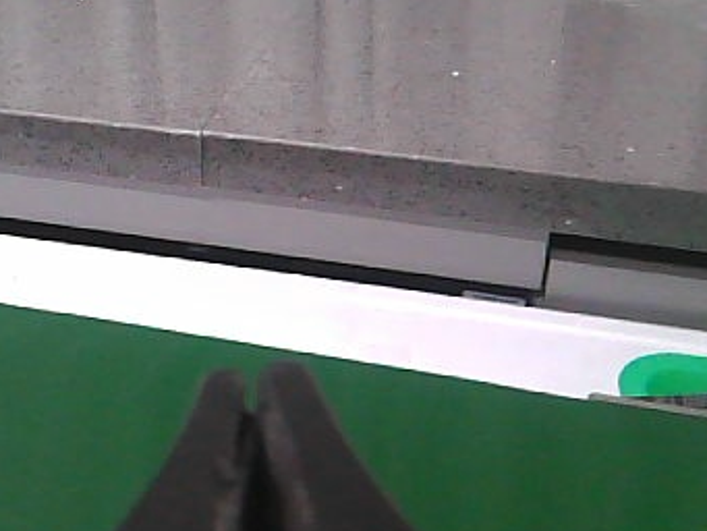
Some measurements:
Could you estimate how far the point at (633, 480) is from the camera? Use mm. Answer in JSON.
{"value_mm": 422}
Ranking the point at (139, 403) and the point at (299, 69) by distance from the camera, which comes out farther? Answer in JSON.
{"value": "point at (299, 69)"}
From where this photo was taken, how far away is the point at (585, 225)? Use mm. Answer in JSON.
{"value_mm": 635}
between the point at (67, 324) and the point at (191, 127) which is further from camera
Answer in JSON.
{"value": "point at (191, 127)"}
How far does the camera sit from the point at (177, 187)? Use mm. Answer in JSON.
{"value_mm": 664}
